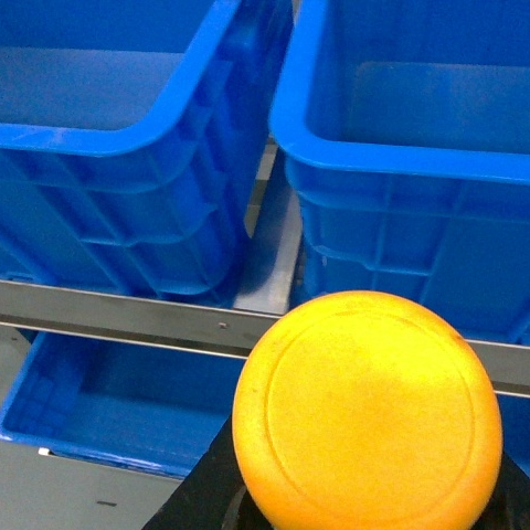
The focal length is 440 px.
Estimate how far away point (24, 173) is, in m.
0.206
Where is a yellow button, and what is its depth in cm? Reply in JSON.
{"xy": [367, 412], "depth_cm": 6.5}
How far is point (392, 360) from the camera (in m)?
0.068
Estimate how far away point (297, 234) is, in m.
0.330
